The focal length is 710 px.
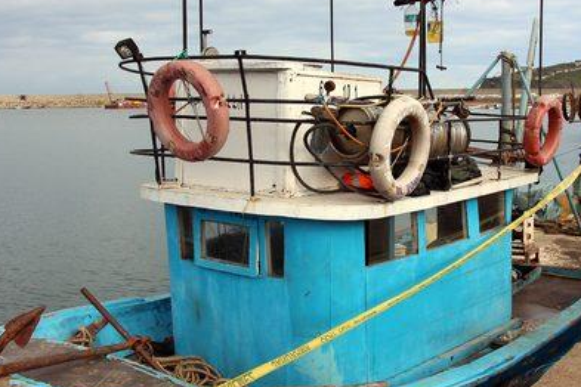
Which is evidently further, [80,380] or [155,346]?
[155,346]

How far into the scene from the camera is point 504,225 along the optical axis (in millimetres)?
7230

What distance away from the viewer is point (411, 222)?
19.9ft

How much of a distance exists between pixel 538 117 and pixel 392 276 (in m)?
2.48

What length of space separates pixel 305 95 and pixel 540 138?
2.80 meters

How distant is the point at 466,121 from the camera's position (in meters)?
6.59

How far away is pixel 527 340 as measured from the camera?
6451 millimetres

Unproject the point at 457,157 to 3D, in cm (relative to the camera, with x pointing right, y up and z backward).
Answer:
(158, 34, -656)

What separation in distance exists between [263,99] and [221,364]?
2355 mm

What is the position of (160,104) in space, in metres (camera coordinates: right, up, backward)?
(-1.03, 0.71, -5.71)

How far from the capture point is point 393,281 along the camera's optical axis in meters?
5.85

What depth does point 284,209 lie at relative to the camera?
5.37 m

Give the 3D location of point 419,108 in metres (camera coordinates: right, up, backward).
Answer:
(0.99, 0.65, -5.35)

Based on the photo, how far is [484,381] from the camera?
19.2ft

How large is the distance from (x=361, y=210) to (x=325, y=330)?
1.02 m

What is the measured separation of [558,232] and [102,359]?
26.9 ft

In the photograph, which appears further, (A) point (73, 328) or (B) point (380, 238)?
(A) point (73, 328)

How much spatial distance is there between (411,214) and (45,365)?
3.11 metres

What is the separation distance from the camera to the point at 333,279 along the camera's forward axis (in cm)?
553

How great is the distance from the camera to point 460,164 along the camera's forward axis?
6825mm
